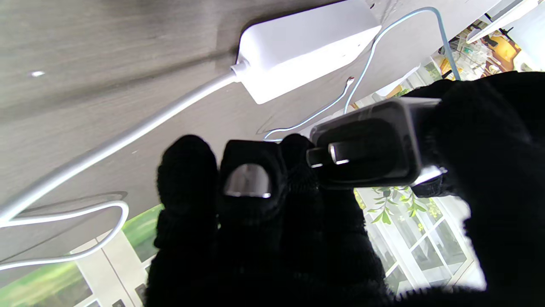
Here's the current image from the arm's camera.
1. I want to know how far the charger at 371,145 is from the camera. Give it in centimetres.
8.5 centimetres
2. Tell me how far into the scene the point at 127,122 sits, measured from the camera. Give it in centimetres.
16.5 centimetres
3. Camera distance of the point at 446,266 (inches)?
33.1 inches
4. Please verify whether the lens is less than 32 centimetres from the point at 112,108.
yes
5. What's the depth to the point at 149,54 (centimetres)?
12.3 centimetres
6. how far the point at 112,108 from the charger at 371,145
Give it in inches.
5.9 inches
